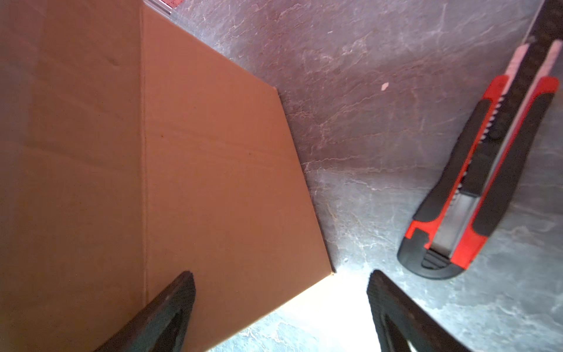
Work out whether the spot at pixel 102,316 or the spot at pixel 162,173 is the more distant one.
the spot at pixel 162,173
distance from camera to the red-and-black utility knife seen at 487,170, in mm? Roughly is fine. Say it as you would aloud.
one hundred twenty-eight millimetres
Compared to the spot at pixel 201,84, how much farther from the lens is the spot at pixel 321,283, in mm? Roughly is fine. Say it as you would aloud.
fifty-two millimetres
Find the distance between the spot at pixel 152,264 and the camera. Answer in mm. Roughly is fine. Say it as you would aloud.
ninety millimetres
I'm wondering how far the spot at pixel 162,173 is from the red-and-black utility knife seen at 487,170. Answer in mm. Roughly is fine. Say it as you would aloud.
one hundred ninety-nine millimetres
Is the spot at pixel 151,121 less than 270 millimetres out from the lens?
yep
